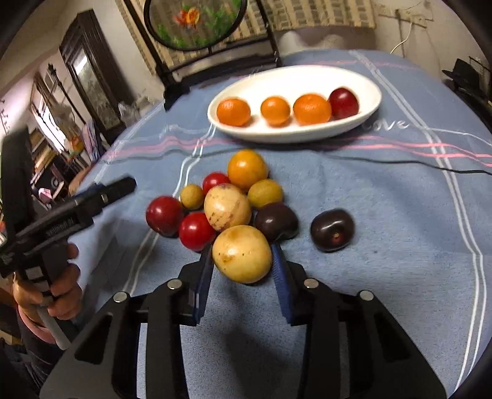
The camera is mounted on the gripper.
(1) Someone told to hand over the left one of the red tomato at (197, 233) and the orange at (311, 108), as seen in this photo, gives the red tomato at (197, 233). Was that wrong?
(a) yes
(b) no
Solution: (b)
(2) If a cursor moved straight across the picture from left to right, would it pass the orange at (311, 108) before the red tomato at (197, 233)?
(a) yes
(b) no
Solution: (b)
